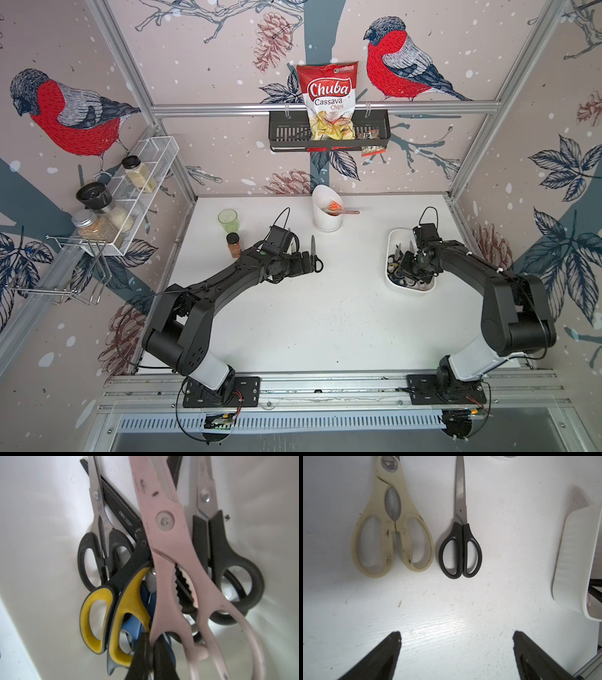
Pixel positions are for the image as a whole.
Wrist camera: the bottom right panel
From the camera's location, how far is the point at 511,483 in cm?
21.6

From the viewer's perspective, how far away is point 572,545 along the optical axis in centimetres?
26.9

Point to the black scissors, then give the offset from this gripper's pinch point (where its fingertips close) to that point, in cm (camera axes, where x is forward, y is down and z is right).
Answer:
(461, 549), offset (7.7, -7.3, 0.7)

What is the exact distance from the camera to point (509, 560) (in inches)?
8.94

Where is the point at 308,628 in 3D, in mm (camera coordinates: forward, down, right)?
(125, 53, -136)

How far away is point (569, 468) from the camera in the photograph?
11.54 inches

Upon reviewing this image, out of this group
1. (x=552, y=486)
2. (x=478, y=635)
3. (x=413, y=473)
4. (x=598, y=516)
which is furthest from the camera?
(x=552, y=486)

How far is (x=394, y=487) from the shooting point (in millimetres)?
136

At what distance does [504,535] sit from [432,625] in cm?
17.9

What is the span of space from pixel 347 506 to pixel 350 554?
4.6 centimetres

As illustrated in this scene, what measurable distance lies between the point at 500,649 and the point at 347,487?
310 mm

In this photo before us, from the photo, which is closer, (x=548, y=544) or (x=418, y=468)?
(x=418, y=468)

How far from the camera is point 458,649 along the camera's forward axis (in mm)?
197

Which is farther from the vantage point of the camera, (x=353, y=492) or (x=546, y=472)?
(x=546, y=472)

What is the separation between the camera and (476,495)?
19.0 cm

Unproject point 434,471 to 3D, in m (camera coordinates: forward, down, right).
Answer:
(0.162, -0.117, -0.023)

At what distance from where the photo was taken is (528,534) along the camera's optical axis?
24.4 cm

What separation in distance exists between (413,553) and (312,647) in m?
0.127
